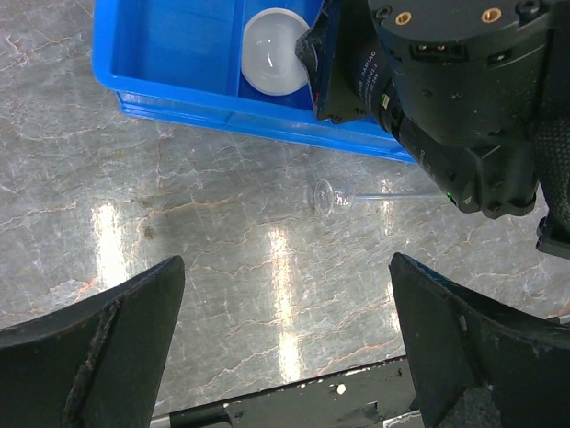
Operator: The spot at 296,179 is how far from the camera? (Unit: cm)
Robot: 34.6
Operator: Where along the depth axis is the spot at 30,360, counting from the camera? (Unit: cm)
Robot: 6.2
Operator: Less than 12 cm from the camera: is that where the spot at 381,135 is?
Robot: No.
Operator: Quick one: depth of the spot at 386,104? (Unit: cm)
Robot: 18.5
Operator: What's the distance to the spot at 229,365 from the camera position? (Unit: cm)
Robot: 33.0
